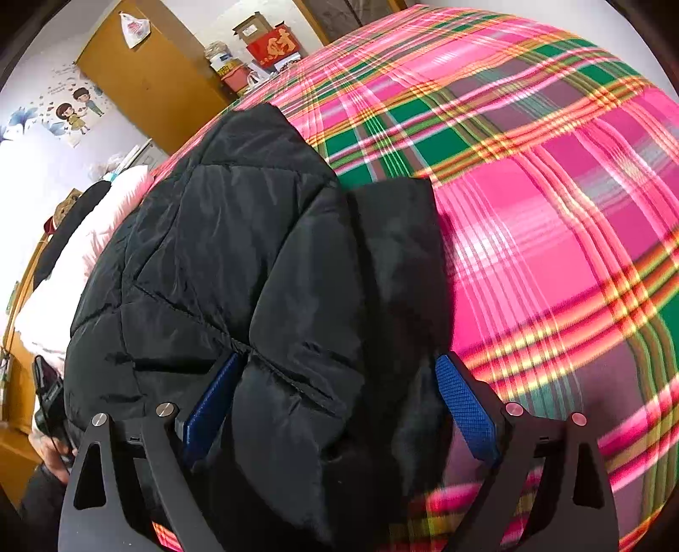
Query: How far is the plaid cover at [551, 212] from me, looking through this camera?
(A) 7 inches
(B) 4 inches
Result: (B) 4 inches
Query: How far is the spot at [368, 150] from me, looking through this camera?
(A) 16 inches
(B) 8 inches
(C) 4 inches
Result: (B) 8 inches
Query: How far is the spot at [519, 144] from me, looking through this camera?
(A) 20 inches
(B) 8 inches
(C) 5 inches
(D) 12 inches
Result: (C) 5 inches
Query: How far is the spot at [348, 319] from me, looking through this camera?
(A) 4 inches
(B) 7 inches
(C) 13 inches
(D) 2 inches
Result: (A) 4 inches
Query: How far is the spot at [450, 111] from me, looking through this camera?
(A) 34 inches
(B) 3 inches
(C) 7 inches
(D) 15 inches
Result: (C) 7 inches
